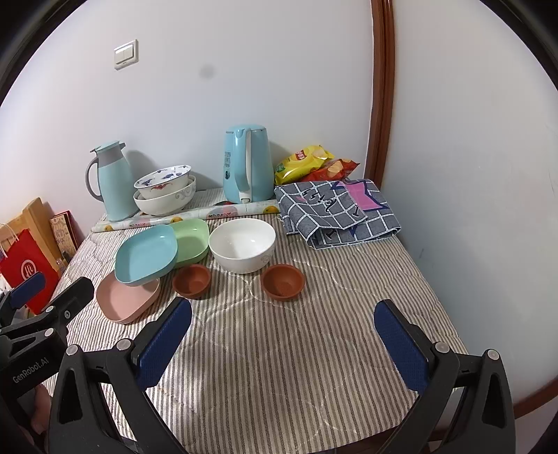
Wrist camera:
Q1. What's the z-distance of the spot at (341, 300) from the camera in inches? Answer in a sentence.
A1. The camera is separated from the spot at (341, 300) by 13.5 in.

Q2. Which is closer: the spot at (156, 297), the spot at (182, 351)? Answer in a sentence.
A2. In this photo, of the spot at (156, 297) and the spot at (182, 351), the one closer to the camera is the spot at (182, 351).

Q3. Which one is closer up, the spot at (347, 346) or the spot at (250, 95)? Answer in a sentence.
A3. When the spot at (347, 346) and the spot at (250, 95) are compared by distance to the camera, the closer is the spot at (347, 346).

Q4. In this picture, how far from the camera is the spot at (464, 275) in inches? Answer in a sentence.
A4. The spot at (464, 275) is at a depth of 14.2 in.

